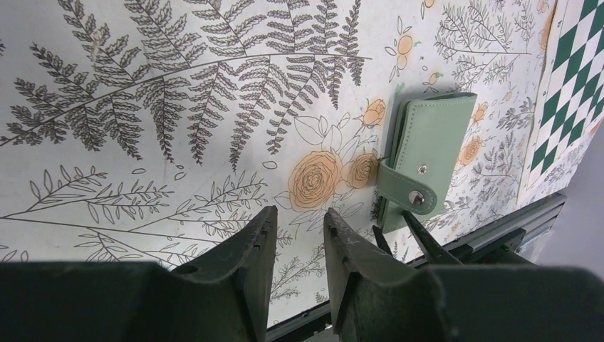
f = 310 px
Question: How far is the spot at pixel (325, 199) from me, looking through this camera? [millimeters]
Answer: 198 mm

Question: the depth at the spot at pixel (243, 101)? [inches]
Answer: 5.5 in

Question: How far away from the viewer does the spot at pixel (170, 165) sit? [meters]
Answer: 0.132 m

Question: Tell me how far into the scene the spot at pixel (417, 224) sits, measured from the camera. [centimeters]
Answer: 21.9 cm

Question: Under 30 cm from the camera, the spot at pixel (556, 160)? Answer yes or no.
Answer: No

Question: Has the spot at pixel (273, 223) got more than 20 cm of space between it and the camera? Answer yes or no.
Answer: No

